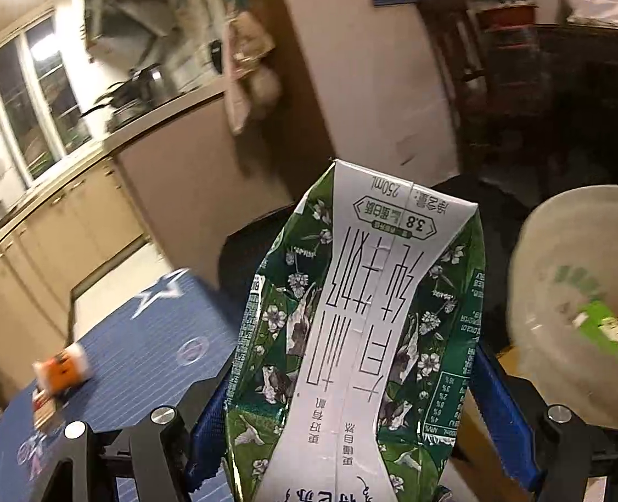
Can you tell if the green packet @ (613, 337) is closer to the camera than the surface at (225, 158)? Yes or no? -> yes
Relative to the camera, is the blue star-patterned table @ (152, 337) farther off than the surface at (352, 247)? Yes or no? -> yes
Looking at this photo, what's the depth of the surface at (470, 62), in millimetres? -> 1188 mm
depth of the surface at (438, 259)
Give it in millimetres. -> 94 mm
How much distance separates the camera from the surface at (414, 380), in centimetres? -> 8.8 cm
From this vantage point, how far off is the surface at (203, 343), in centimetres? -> 37.7 cm
